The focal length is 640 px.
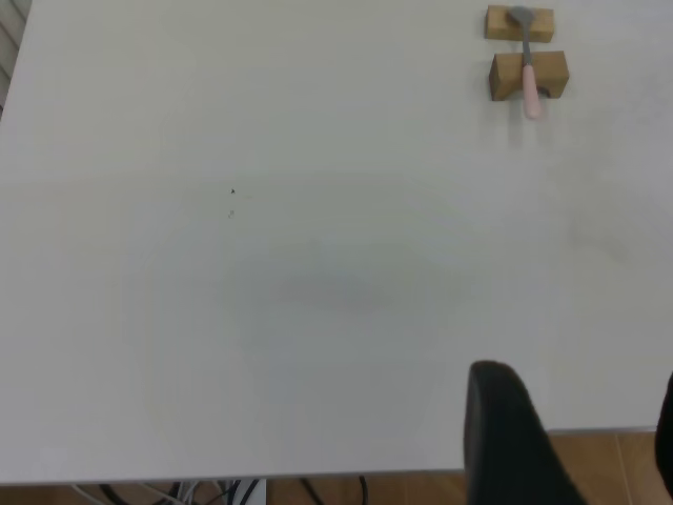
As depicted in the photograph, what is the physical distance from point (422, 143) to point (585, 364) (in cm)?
22.6

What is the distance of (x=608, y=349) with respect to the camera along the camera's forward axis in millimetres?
477

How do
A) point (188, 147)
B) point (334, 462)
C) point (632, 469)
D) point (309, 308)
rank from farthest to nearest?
1. point (632, 469)
2. point (188, 147)
3. point (309, 308)
4. point (334, 462)

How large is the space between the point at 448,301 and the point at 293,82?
0.831ft

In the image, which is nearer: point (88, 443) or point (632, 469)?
point (88, 443)

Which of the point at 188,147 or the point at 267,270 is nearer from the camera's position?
the point at 267,270

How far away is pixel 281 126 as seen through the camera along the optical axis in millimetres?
574

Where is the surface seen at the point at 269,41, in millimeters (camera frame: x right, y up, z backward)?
(-70, 209, -617)

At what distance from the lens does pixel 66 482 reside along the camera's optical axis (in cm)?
44.9

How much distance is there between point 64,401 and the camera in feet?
1.543

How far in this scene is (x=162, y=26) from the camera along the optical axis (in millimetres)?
629

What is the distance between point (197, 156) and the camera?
562 mm

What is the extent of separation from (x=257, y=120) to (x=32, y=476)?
1.092 feet

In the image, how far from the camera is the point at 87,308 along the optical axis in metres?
0.501

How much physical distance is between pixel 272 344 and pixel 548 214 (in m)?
0.246

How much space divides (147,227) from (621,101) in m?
0.425

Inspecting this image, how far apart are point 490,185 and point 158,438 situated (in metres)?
0.327

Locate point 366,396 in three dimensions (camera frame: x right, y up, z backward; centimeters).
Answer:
(1.7, -9.8, -46.6)

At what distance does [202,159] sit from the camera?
56.0 cm

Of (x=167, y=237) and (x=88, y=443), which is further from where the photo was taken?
(x=167, y=237)

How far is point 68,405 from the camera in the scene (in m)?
0.469

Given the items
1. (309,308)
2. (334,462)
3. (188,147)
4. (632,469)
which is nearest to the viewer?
(334,462)

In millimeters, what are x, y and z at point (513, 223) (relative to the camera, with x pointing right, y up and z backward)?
(138, 30, -525)
